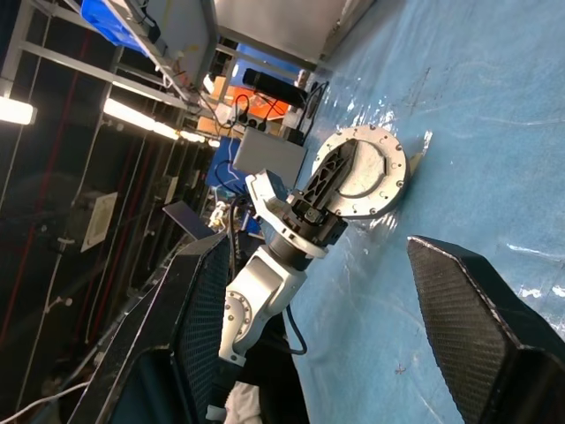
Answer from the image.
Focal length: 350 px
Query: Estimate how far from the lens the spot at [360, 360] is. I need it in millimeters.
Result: 296 mm
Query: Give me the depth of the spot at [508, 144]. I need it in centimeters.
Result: 21.7 cm
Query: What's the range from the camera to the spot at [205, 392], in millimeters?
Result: 75 mm
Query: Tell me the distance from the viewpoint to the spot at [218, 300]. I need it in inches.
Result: 3.4 in
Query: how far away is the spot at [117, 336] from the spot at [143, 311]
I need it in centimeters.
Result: 0.6 cm
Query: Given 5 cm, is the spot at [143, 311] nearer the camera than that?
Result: No
